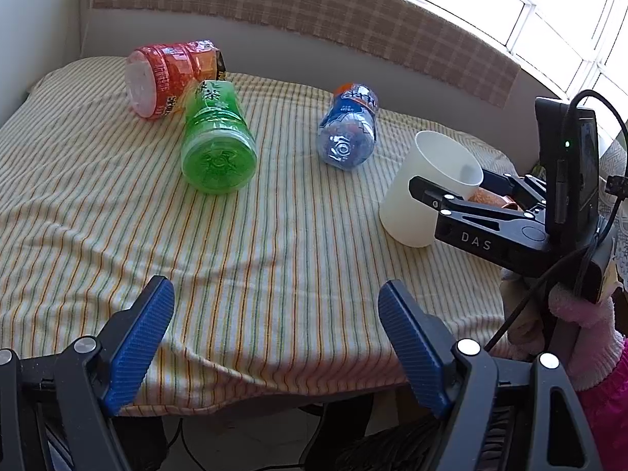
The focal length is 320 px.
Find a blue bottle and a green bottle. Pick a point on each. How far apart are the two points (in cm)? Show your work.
Blue bottle: at (347, 131), depth ≈ 30.3 cm
Green bottle: at (219, 154), depth ≈ 24.8 cm
Difference in the image plane ≈ 12.1 cm
Depth difference = 30.3 − 24.8 = 5.5 cm
Total distance = √(difference in the image plane² + depth difference²) = √(12.1² + 5.5²) = 13.3 cm
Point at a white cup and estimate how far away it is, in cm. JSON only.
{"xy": [398, 214], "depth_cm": 27.3}
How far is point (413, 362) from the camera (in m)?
0.075
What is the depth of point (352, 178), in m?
0.335
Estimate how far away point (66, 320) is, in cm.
16.2
